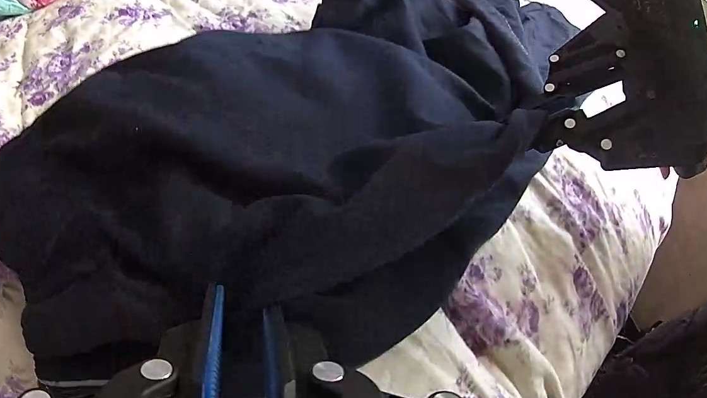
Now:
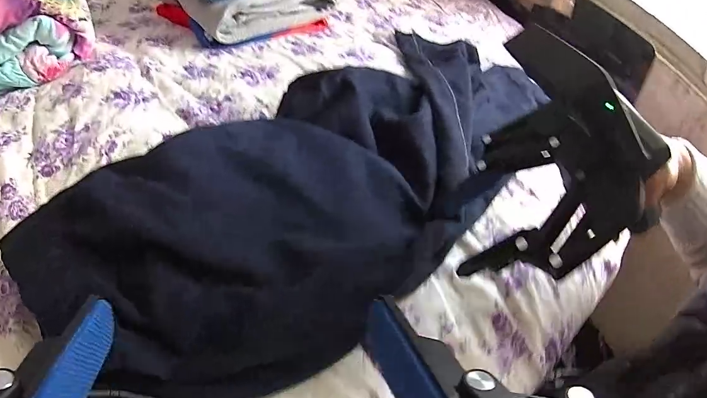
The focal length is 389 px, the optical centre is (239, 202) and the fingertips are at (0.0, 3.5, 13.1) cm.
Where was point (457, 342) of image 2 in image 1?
[541, 301]
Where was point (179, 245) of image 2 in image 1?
[200, 148]
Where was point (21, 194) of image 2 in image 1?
[6, 127]
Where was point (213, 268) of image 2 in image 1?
[247, 179]
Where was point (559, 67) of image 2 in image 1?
out of view
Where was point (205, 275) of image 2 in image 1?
[237, 192]
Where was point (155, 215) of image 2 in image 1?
[168, 112]
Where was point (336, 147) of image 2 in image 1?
[386, 52]
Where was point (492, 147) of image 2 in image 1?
[559, 66]
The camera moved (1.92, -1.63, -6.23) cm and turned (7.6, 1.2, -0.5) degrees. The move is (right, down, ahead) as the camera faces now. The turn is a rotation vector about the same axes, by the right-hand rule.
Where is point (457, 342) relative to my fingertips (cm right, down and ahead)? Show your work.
Same point in image 1: (541, 301)
Lens distortion: too large to triangulate
Depth ≈ 22.7 cm
Right of the camera ≈ 15.2 cm
Down from the camera ≈ 9.8 cm
From the fingertips = (right, down, depth) − fingertips = (15.2, 9.8, 22.7) − (0.0, 3.5, 13.1) = (15.2, 6.3, 9.6) cm
If I closed now, would that point be between the fingertips? no
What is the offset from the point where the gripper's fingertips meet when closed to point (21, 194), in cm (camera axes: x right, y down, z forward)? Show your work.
Same point in image 1: (6, 127)
Lens distortion: too large to triangulate
Depth ≈ 30.1 cm
Right of the camera ≈ -19.0 cm
Down from the camera ≈ -0.7 cm
From the fingertips = (right, down, depth) − fingertips = (-19.0, -0.7, 30.1) − (0.0, 3.5, 13.1) = (-19.0, -4.2, 17.0) cm
If I closed now, would that point be between the fingertips? no
